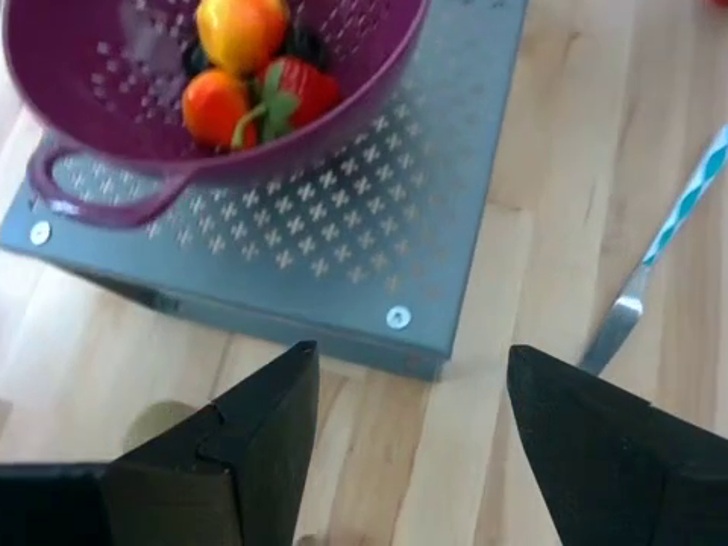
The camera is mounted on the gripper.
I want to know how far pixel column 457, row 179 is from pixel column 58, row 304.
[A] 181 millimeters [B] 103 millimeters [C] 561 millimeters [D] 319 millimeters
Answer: [D]
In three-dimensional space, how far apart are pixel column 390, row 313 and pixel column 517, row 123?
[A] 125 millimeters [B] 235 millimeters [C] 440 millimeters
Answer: [B]
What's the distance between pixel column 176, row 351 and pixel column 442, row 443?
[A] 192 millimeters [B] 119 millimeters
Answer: [A]
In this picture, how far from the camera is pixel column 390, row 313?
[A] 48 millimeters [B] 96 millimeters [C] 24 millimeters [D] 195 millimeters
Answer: [D]
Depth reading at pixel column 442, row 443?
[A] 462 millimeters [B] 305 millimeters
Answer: [B]
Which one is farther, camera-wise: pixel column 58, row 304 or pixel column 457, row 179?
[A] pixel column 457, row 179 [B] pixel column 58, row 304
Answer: [B]
